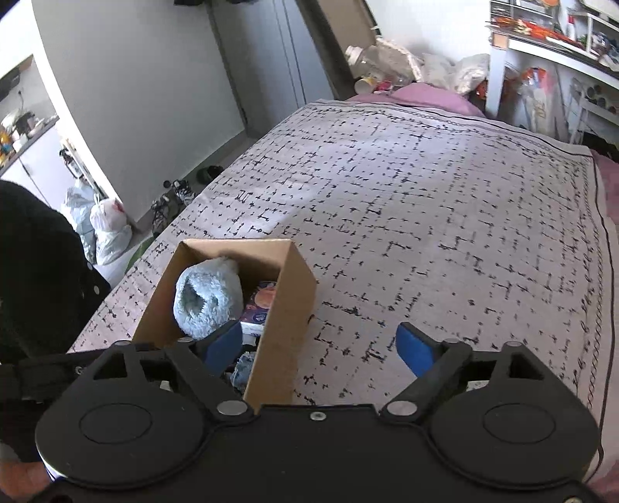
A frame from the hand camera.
Q1. What's the z-distance of the bedspread near (426, 217) from the camera (cm)?
A1. Maybe 38.1 cm.

Q2. Can you see the box?
A2. Yes.

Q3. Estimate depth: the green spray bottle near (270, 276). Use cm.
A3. I can't tell, because I don't see any green spray bottle.

